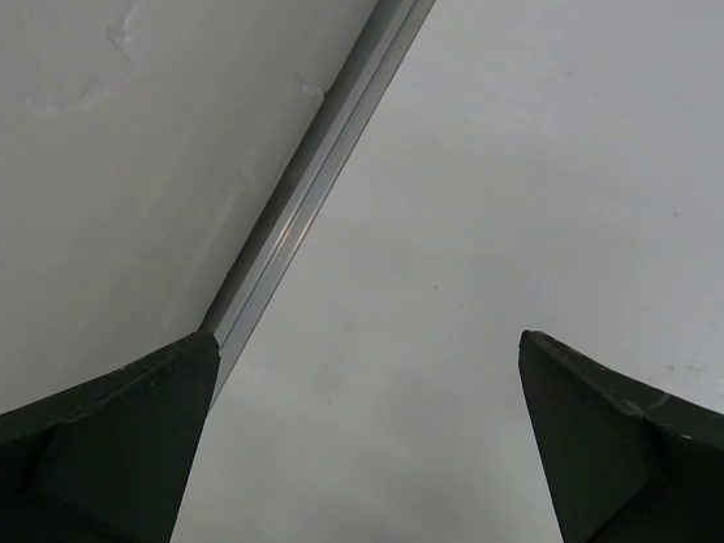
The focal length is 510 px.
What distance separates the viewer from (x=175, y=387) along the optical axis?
0.124 meters

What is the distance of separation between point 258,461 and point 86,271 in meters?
0.148

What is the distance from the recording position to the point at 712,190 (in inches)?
8.71

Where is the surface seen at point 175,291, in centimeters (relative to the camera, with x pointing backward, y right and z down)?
(-35.5, -12.8, 1.4)

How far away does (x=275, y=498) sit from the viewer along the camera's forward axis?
0.251m

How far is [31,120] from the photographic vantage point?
250 mm

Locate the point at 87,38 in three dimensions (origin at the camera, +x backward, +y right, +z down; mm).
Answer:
(-259, -135, -115)

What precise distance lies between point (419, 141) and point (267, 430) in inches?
7.14

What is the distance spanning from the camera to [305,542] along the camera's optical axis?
0.778 feet

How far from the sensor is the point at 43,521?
0.077 meters

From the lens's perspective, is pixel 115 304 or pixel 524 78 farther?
pixel 115 304

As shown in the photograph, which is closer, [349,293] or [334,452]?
[334,452]

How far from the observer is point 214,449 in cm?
27.5

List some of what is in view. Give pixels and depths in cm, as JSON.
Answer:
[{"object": "metal rail", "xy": [305, 189], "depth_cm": 32.1}]

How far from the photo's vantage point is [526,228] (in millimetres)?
250

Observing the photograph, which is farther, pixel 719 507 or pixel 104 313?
pixel 104 313

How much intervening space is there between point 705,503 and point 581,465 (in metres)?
0.041

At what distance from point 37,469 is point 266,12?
335 millimetres
